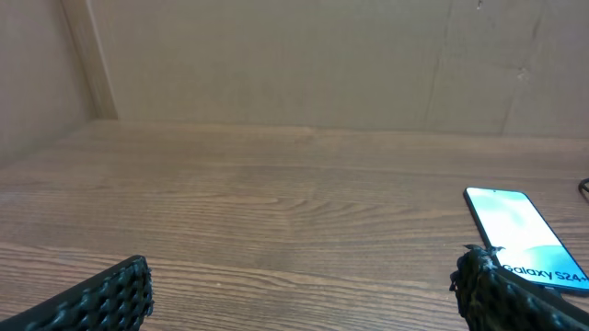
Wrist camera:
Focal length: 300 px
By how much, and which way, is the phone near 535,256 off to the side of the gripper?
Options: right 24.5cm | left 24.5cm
right 24.5cm
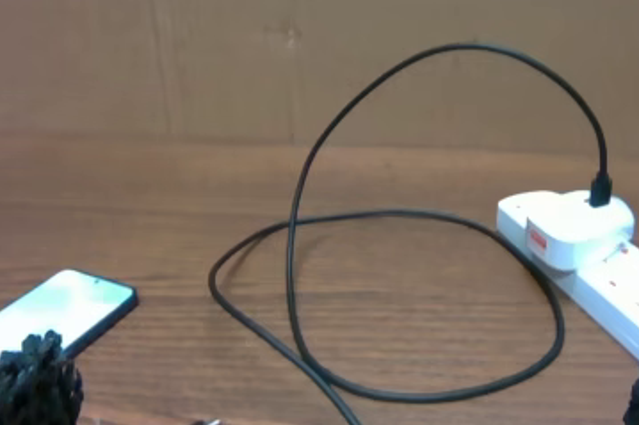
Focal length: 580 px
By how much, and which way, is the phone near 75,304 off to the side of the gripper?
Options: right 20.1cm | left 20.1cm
left 20.1cm
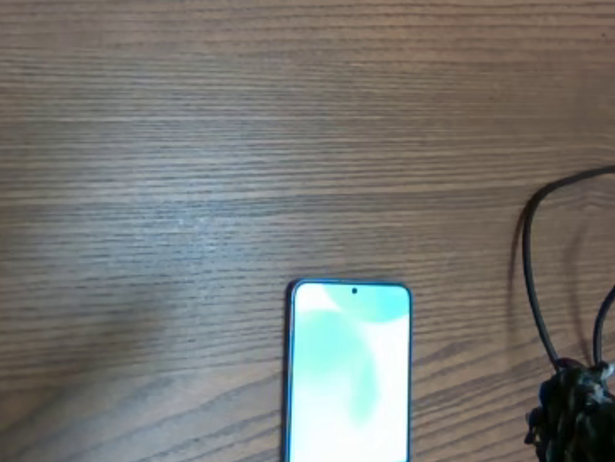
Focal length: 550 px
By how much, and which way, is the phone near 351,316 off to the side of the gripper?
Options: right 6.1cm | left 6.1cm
right 6.1cm
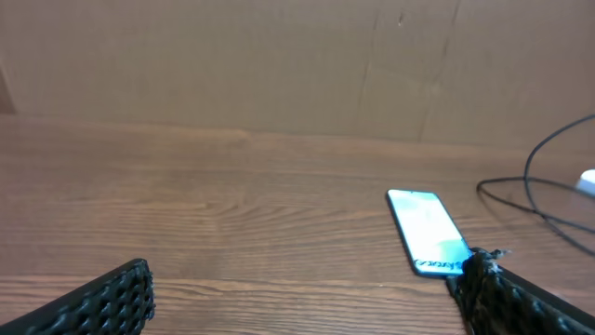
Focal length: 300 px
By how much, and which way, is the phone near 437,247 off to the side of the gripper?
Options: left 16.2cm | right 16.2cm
right 16.2cm
